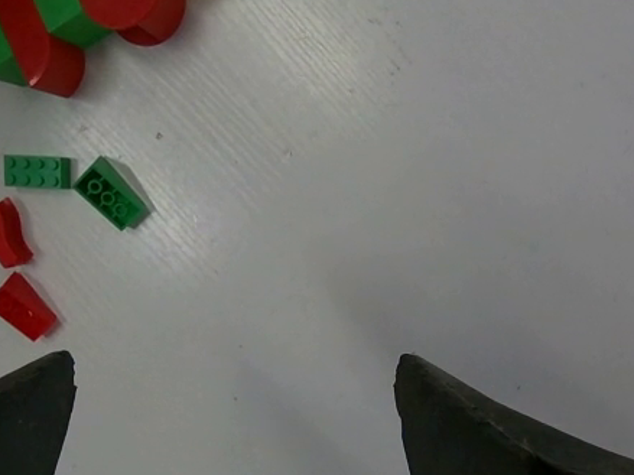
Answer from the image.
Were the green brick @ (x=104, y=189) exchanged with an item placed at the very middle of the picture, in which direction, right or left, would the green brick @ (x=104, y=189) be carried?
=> Right
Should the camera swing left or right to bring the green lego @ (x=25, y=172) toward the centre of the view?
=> Left
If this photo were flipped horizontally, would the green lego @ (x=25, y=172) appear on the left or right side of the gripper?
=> Right
